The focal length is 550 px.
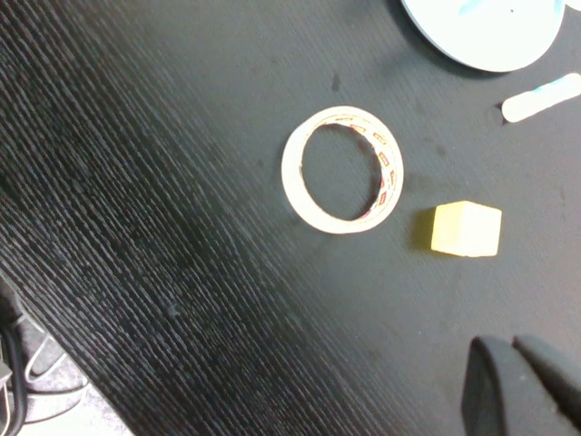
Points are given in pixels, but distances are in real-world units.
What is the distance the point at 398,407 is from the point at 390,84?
0.902 ft

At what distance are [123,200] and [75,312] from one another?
0.270ft

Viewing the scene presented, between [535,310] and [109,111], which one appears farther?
[535,310]

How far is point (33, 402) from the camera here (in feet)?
3.754

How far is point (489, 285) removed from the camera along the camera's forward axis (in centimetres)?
50.6

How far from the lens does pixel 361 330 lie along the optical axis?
0.451 meters

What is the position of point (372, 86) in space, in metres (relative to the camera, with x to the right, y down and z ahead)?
(0.077, -0.118, 0.472)

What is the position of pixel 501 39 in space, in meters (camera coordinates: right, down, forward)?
(0.210, -0.178, 0.532)

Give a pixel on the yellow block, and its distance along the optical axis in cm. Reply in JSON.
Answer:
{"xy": [466, 227], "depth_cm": 44.9}

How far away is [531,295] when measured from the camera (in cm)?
52.5

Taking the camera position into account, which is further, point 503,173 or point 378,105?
point 503,173

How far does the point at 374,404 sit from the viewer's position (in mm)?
451

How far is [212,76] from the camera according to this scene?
417 mm

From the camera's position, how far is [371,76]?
18.59 inches

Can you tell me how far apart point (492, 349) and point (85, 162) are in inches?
13.02

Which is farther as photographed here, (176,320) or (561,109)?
(561,109)

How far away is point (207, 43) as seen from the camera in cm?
41.8

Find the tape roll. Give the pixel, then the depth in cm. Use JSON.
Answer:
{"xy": [343, 170], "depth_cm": 45.5}

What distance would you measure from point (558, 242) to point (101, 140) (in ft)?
1.426
